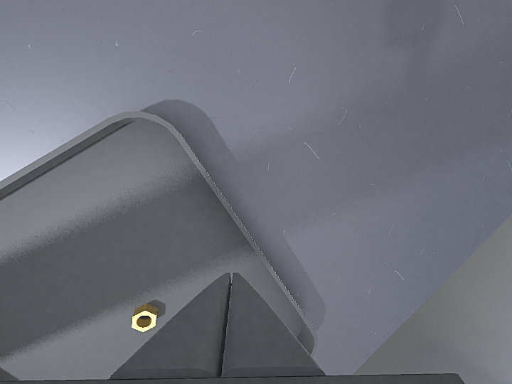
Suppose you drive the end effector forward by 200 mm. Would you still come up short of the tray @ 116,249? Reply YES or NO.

NO

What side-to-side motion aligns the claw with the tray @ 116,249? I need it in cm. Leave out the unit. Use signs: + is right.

-10.7

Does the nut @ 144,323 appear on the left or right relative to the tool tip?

left

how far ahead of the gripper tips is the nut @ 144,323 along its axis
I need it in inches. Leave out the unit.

2.7

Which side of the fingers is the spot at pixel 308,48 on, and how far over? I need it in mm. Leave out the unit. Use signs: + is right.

60

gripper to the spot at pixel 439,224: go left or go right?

right

